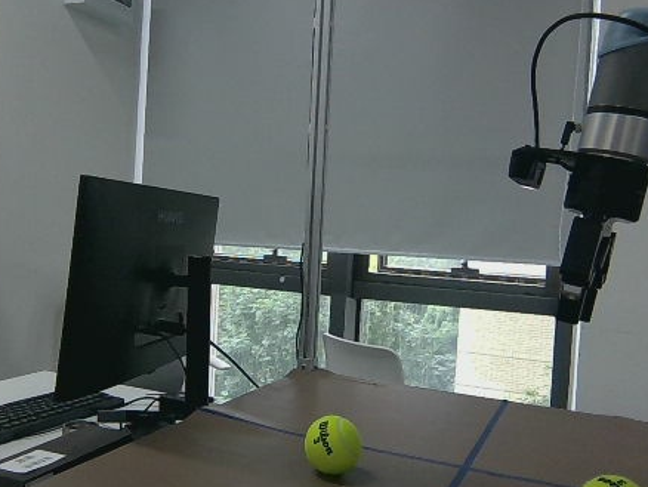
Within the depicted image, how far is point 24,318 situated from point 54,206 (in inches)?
16.03

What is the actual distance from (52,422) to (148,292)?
0.337 m

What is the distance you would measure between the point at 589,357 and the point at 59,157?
194.8 cm

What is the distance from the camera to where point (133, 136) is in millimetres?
2805

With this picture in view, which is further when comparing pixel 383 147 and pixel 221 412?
pixel 383 147

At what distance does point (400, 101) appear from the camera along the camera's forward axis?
2.576 meters

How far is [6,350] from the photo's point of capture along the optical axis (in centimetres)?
223.6

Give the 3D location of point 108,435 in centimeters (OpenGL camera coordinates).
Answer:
(-32.2, -28.8, -101.1)

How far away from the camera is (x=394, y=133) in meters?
2.584

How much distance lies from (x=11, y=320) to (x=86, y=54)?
1.013m

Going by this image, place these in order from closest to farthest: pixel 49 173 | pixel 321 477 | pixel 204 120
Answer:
pixel 321 477 < pixel 49 173 < pixel 204 120

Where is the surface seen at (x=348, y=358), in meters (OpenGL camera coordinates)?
(0.075, -0.360, -2.147)

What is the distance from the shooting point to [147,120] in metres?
2.890

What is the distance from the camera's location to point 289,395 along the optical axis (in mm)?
1169

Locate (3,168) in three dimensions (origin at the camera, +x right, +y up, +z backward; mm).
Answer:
(-1037, 245, -2173)

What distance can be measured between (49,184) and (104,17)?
27.30 inches

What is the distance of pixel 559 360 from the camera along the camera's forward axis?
2.545m

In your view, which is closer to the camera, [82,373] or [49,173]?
[82,373]

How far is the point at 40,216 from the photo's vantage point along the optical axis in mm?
2336

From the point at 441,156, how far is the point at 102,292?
1765 mm

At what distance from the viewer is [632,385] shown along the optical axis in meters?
2.287

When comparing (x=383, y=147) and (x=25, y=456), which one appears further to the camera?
(x=383, y=147)

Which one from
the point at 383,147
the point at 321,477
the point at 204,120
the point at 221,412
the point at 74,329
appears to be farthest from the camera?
the point at 204,120
